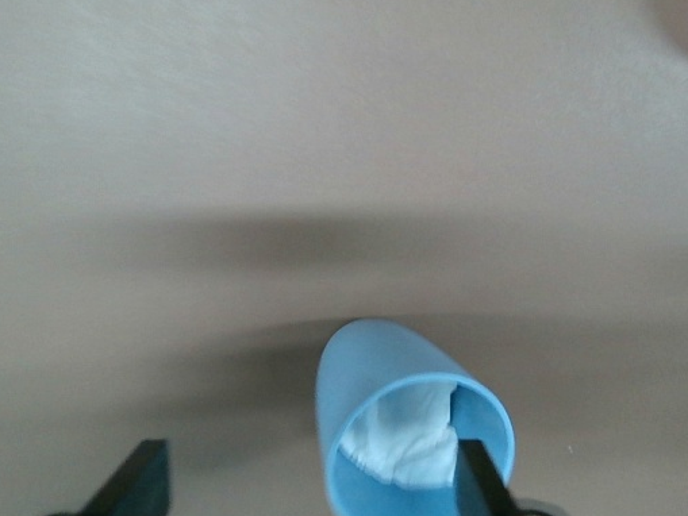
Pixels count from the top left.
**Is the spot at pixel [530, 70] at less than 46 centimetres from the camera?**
Yes.

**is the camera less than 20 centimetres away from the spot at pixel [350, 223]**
No.

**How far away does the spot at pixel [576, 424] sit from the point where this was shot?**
36.3 centimetres.

